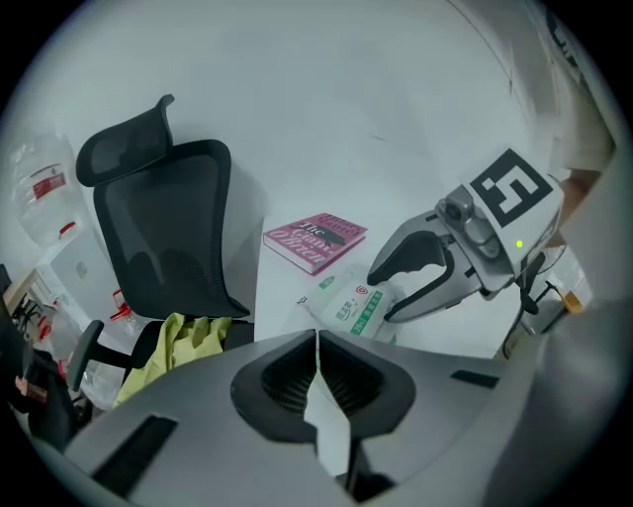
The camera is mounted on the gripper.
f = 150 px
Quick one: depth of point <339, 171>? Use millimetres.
Somewhere near 489mm.
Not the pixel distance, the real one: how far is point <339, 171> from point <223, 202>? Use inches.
Around 15.4in, point to point.
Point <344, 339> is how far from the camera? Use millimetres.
Its depth is about 90mm.
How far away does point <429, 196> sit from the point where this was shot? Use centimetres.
63.9cm.
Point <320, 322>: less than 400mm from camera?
yep
